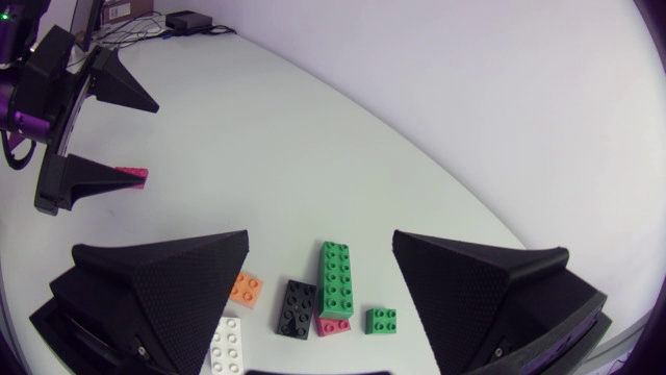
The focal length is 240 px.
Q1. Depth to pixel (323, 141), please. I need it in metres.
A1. Pixel (323, 141) has a depth from the camera of 0.435 metres.

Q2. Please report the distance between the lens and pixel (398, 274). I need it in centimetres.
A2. Measured from the camera, pixel (398, 274) is 29.4 centimetres away.

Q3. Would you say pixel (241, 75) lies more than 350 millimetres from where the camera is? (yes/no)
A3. yes

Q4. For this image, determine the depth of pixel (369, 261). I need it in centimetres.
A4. From where the picture was taken, pixel (369, 261) is about 29.8 centimetres away.

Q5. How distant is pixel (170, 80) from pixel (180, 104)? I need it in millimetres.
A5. The segment joining pixel (180, 104) and pixel (170, 80) has a length of 125 millimetres.

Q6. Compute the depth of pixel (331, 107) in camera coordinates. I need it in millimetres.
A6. Pixel (331, 107) lies at roughly 522 millimetres from the camera.

